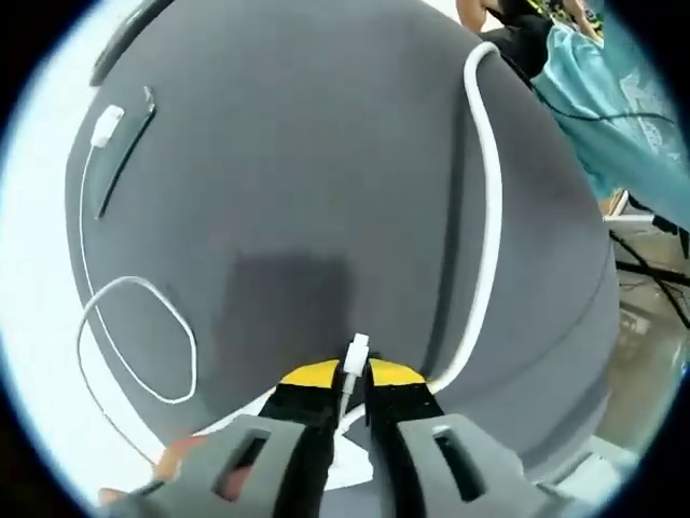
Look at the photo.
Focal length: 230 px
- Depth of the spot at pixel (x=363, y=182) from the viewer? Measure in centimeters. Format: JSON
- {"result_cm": 11.2}
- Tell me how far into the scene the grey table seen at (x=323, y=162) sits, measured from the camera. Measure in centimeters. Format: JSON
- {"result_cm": 11.3}
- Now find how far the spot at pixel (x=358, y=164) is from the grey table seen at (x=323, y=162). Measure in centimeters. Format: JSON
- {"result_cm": 1.8}
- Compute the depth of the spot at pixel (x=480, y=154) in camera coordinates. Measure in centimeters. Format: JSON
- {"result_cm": 10.1}
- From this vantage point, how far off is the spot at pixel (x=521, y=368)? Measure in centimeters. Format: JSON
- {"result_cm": 11.1}
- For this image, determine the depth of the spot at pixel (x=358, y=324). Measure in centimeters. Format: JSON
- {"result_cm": 12.0}
